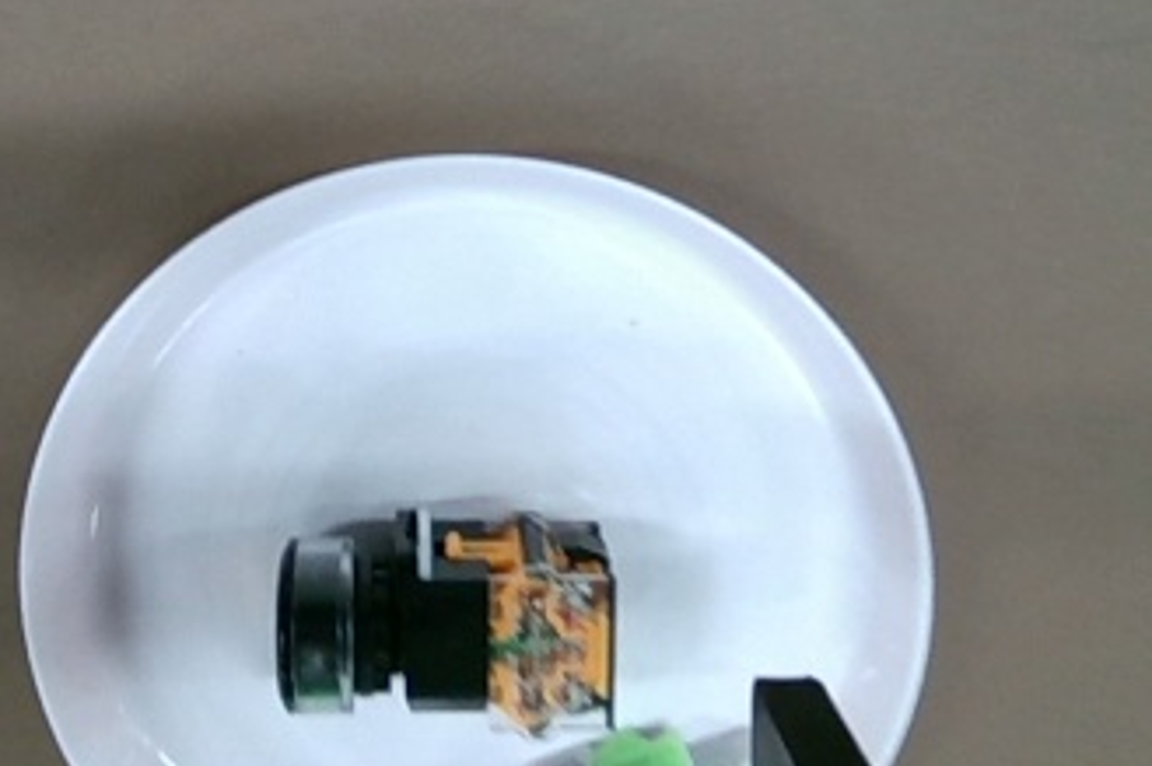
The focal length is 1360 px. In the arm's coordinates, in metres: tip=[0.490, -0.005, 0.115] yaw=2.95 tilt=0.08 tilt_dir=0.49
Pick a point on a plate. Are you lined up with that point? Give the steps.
Plate: pixel (453, 334)
Where the gripper would land: (419, 405)
Offset right in the picture ≈ 0.007 m
Offset up in the picture ≈ 0.016 m
Picture right, in the arm's axes = (cos(yaw), sin(yaw)) = (cos(2.95), sin(2.95)) = (-0.982, 0.190)
Picture up, in the arm's axes = (-sin(yaw), cos(yaw)) = (-0.190, -0.982)
Move = offset right × picture right + offset up × picture up = 0.007 × (-0.982, 0.190) + 0.016 × (-0.190, -0.982) = (-0.010, -0.014) m
Goal = tip + move = (0.490, -0.005) + (-0.010, -0.014) = (0.480, -0.019) m
Length of the move = √((-0.010)² + (-0.014)²) = 0.017 m
Lined up (within 0.02 m)? 0.017 < 0.02, so yes
